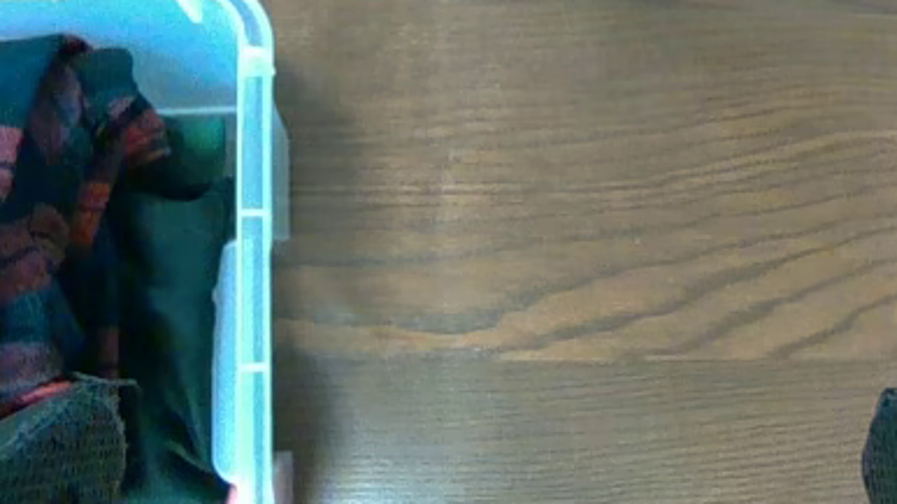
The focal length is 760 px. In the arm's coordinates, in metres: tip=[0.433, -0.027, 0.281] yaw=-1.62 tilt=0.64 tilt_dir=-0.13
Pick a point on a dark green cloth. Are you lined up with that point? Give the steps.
Dark green cloth: pixel (180, 365)
Where the gripper would land if lowered vertically: (457, 362)
Gap right in the image ≈ -0.100 m
Gap up in the image ≈ 0.002 m
Image right, in the arm's axes = (cos(yaw), sin(yaw)) = (cos(-1.62), sin(-1.62)) = (-0.049, -0.999)
Image up, in the arm's axes = (-sin(yaw), cos(yaw)) = (0.999, -0.049)
Move = gap right × image right + gap up × image up = -0.100 × (-0.049, -0.999) + 0.002 × (0.999, -0.049) = (0.007, 0.100) m
Target = tip + move = (0.433, -0.027) + (0.007, 0.100) = (0.440, 0.073) m
Distance to move = √(0.007² + 0.100²) = 0.100 m
Lined up (within 0.02 m)? 0.100 ≥ 0.02, so no
